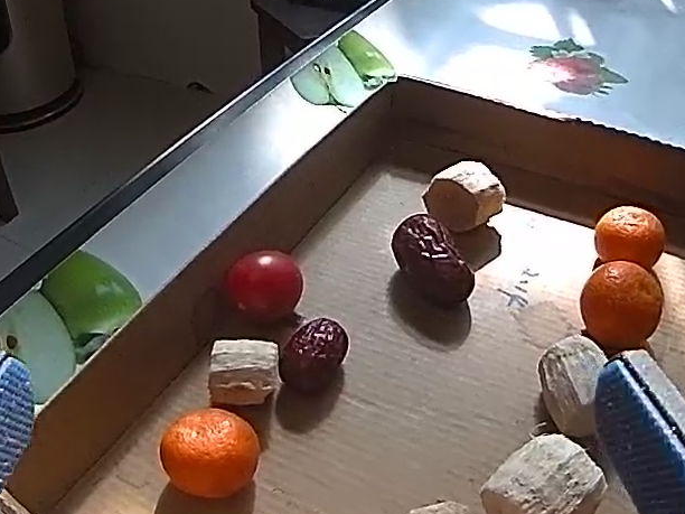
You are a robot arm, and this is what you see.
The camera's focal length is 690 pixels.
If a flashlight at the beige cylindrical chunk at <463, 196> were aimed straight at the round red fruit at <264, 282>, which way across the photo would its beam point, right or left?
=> Left
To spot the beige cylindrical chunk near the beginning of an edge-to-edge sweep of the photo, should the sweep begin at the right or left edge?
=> Right
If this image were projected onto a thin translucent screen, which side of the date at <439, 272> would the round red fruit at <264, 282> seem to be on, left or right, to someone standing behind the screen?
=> Right
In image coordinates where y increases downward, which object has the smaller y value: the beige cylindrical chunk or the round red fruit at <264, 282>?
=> The beige cylindrical chunk
